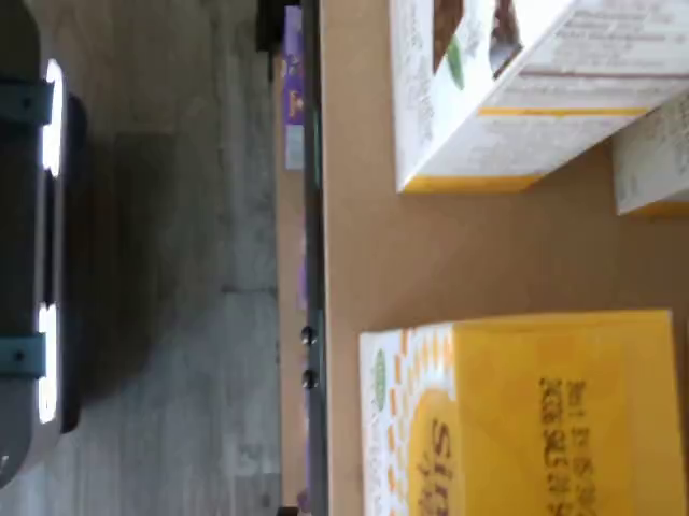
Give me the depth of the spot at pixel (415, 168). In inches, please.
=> roughly 9.0 inches
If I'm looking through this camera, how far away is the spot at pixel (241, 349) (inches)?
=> roughly 37.8 inches
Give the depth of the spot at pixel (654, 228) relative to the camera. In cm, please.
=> roughly 27.4 centimetres
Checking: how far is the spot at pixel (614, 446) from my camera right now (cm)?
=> roughly 12.0 centimetres
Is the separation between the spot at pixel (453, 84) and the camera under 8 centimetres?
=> nope
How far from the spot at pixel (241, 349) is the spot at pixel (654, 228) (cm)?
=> roughly 75.8 centimetres
